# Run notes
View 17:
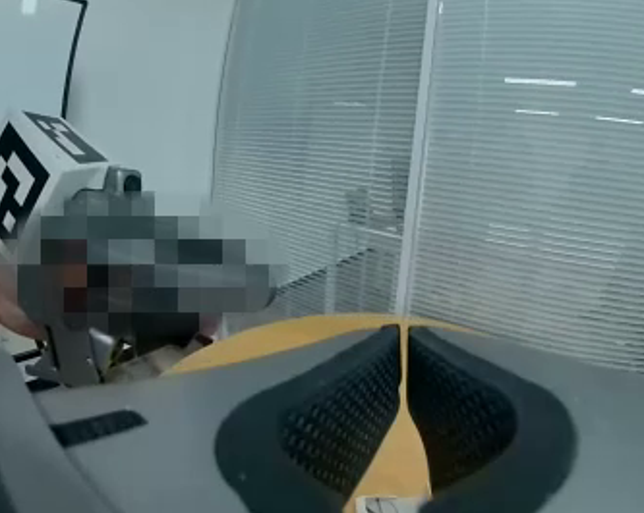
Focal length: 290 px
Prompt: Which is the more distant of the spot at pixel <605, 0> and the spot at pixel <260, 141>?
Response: The spot at pixel <260, 141>.

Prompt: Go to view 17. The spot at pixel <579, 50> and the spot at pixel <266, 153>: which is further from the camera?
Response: The spot at pixel <266, 153>.

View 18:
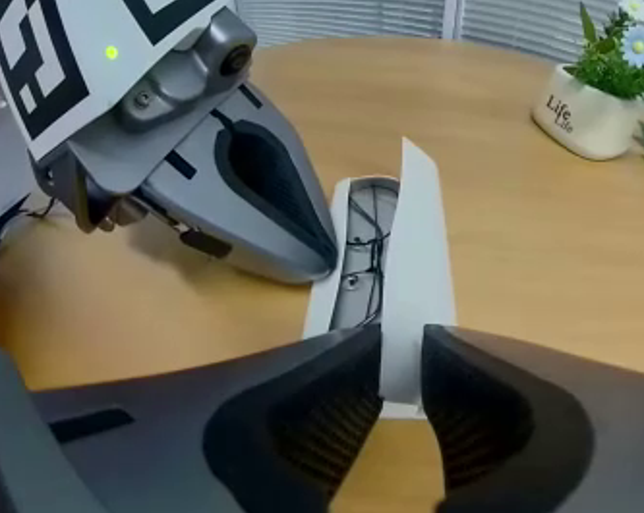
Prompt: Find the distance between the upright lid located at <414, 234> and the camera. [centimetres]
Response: 15.4 cm.

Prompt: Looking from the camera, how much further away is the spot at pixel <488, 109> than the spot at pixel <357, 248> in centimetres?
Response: 11.1 cm.

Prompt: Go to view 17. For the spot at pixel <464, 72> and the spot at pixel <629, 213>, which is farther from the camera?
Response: The spot at pixel <464, 72>.

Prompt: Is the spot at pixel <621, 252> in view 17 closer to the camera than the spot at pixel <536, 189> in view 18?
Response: No.

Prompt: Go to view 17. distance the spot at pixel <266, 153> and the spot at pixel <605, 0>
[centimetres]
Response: 151.0 cm.

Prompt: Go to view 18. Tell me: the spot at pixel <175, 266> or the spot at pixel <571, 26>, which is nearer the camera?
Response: The spot at pixel <175, 266>.

